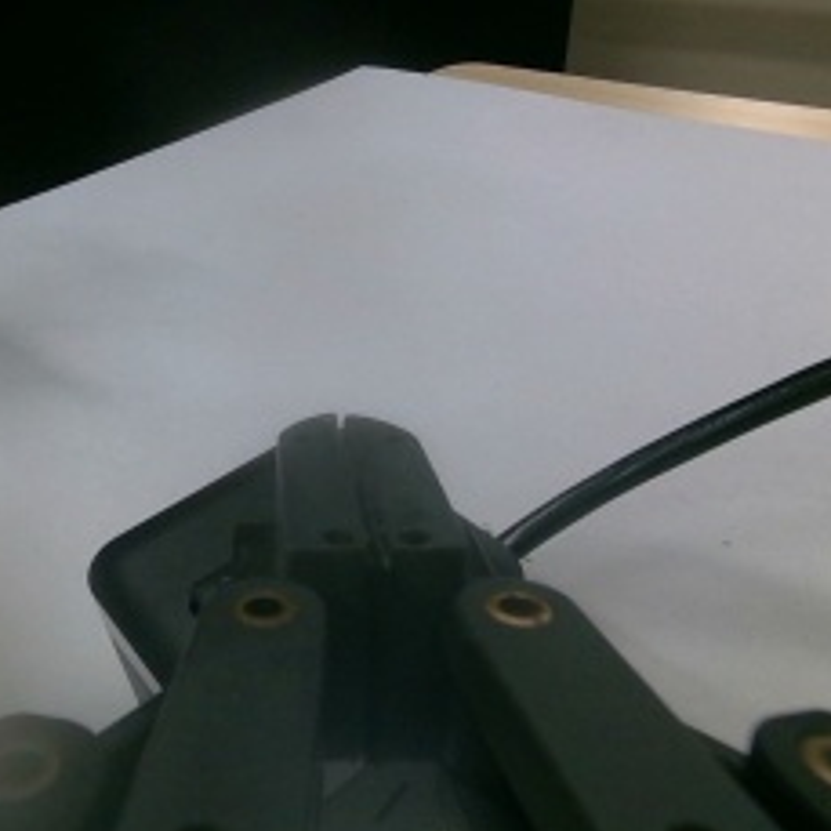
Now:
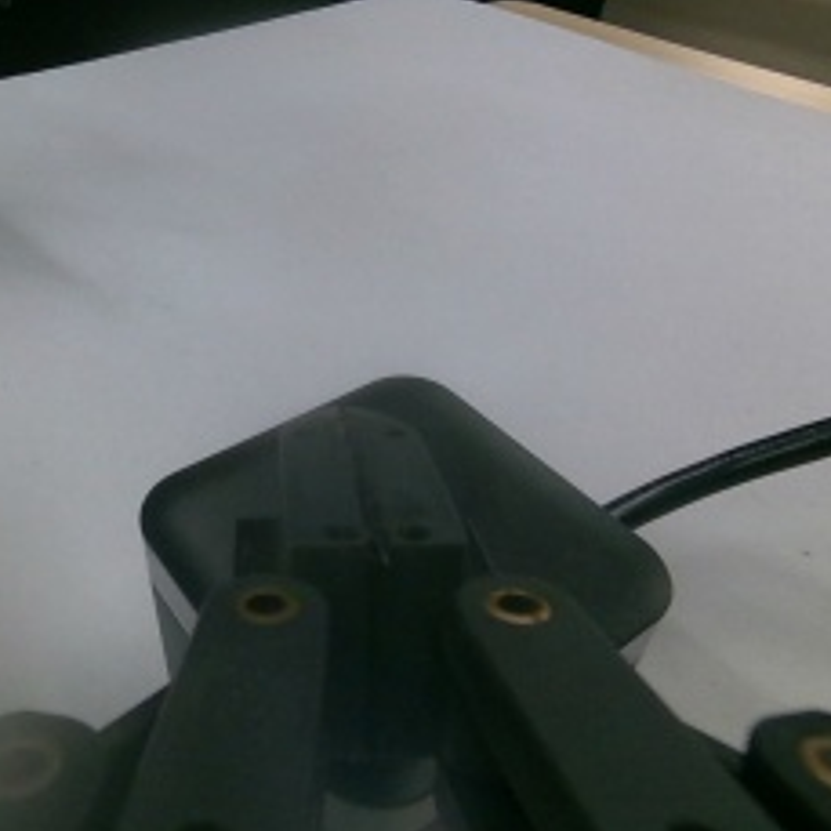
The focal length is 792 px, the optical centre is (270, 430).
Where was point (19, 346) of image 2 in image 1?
[23, 449]
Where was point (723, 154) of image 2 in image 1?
[652, 182]
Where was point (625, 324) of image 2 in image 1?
[561, 355]
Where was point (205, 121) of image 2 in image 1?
[179, 223]
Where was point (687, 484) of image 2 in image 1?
[586, 494]
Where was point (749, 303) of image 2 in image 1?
[675, 318]
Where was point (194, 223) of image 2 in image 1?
[171, 317]
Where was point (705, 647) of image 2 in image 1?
[633, 639]
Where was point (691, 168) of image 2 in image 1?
[622, 200]
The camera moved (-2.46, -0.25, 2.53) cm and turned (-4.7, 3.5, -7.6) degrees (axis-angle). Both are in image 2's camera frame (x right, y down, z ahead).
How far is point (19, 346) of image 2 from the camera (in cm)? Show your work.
Match in image 1: (23, 449)
Lens distortion: small
Without the rotation = (23, 449) rotated by (4.7, -3.5, 7.6) degrees = (-28, 347)
Shift in x = -28 - 19 = -47 px
Pixels from centre = -28 - 270 = -298 px
Depth = (focal length * move right - pixels from centre * move ahead) / shift = (792 * (-2.46) - (-298) * 2.53) / (-47) = (-1948.32 - (-753.94)) / (-47) = -1194.38 / (-47) = 25.4 cm
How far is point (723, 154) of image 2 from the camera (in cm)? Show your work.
Match in image 1: (652, 182)
Lens distortion: small
Without the rotation = (652, 182) rotated by (4.7, -3.5, 7.6) degrees = (637, 167)
Shift in x = 637 - 723 = -86 px
Pixels from centre = 637 - 270 = 367 px
Depth = (focal length * move right - pixels from centre * move ahead) / shift = (792 * (-2.46) - 367 * 2.53) / (-86) = (-1948.32 - 928.51) / (-86) = -2876.83 / (-86) = 33.5 cm
